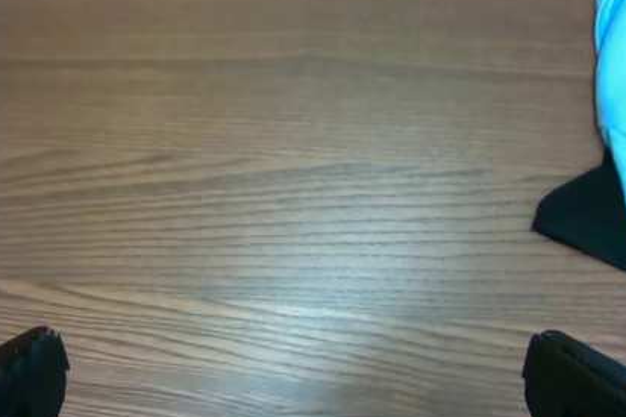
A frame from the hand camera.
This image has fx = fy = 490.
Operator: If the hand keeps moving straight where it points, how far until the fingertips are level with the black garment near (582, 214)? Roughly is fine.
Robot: 10 in from the fingertips.
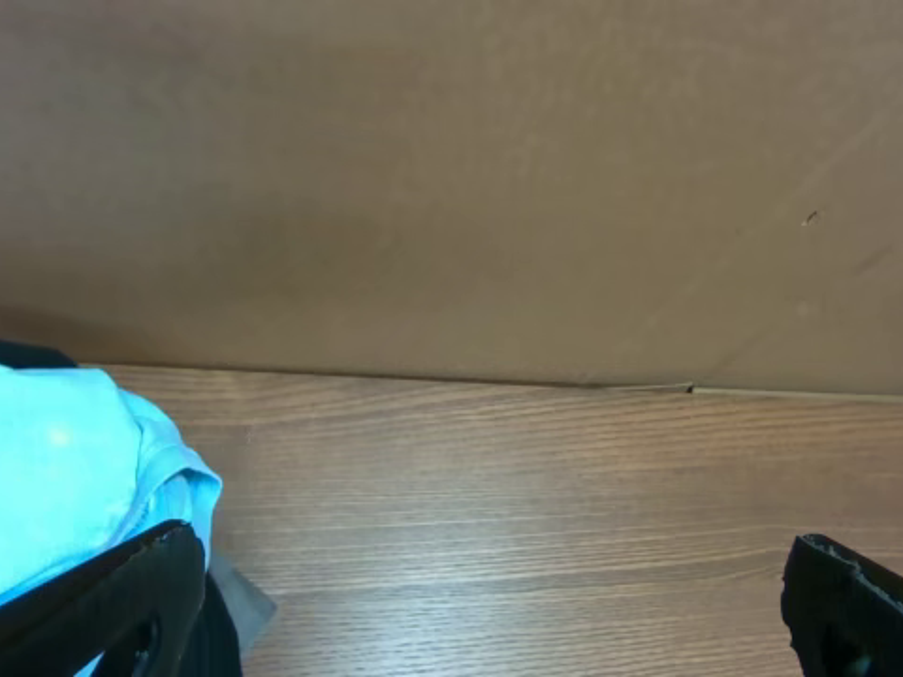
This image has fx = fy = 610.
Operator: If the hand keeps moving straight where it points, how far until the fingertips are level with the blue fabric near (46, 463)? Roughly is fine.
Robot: 6 in from the fingertips.
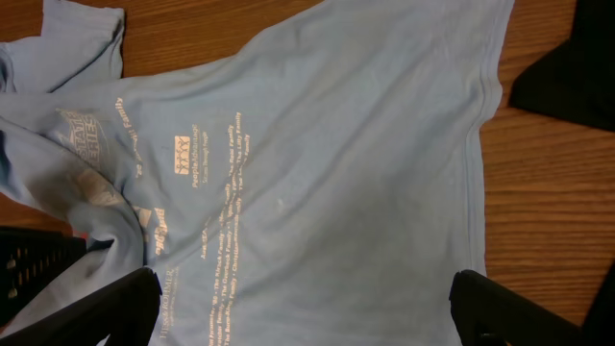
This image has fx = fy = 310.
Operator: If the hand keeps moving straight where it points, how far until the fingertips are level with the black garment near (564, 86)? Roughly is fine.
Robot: 8 in from the fingertips.
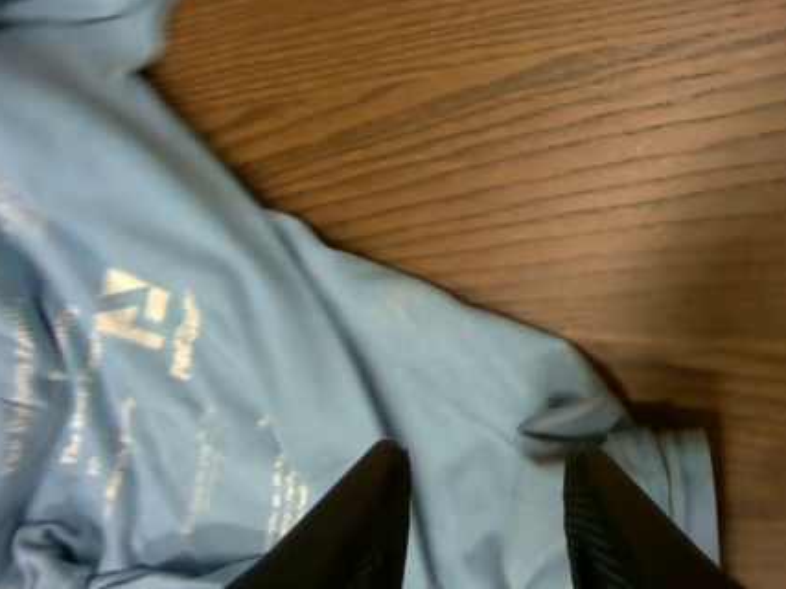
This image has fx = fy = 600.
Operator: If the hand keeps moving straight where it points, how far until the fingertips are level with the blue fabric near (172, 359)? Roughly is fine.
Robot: 8 in from the fingertips.
